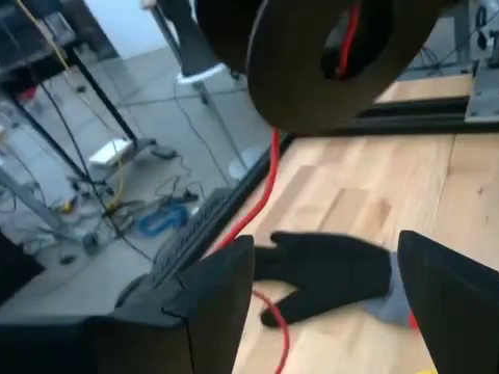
The lateral shift required before the jaws line up with the matte glove seen at x=333, y=265 is 23 mm right.
Looking down the gripper's axis, the fingertips are behind the matte glove seen at x=333, y=265 by 201 mm.
In the tool frame, the up-or-down offset from the tool line to the matte glove seen at x=333, y=265 is 134 mm down.
